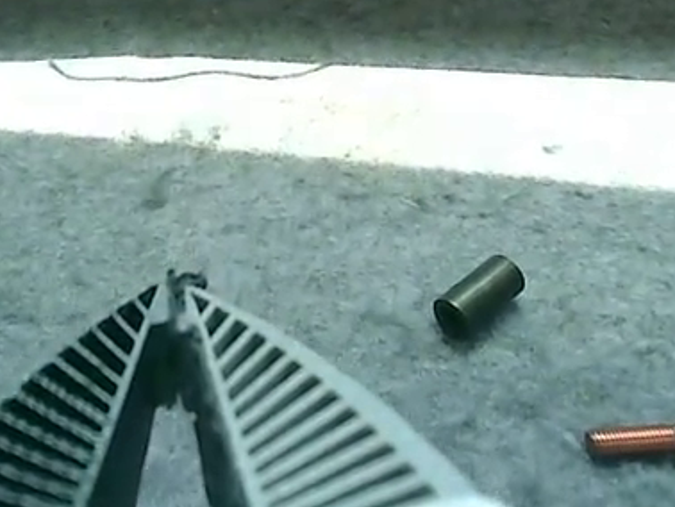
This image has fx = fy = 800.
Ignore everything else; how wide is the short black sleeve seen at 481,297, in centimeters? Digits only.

1.7

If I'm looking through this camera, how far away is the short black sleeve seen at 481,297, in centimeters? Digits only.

30.6

